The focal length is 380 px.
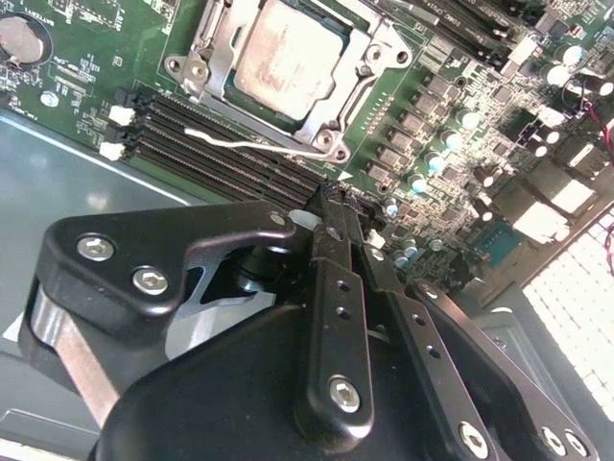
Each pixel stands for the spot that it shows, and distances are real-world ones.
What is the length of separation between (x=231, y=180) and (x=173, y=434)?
17.1 centimetres

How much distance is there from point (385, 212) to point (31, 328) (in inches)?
7.01

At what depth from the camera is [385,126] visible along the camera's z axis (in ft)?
0.646

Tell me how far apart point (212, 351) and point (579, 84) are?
0.690 feet

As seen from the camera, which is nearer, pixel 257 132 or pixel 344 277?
pixel 344 277

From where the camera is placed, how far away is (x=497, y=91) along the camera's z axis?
0.609 feet

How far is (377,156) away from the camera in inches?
7.94

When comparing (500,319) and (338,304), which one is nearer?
(338,304)

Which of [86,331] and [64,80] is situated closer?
[86,331]

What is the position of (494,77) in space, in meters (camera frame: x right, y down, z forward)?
(0.092, -0.073, 0.182)

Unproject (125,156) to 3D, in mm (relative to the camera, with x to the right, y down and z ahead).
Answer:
(-92, -37, 194)

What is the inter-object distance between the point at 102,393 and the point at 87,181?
0.578 ft

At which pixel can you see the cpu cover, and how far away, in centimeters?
(221, 50), 17.3 centimeters

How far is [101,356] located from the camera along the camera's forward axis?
0.064 m

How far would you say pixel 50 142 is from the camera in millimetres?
198

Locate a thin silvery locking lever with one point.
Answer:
[250, 144]

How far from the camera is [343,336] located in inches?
2.94

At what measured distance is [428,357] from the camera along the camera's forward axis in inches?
3.11

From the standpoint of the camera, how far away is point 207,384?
0.061 m
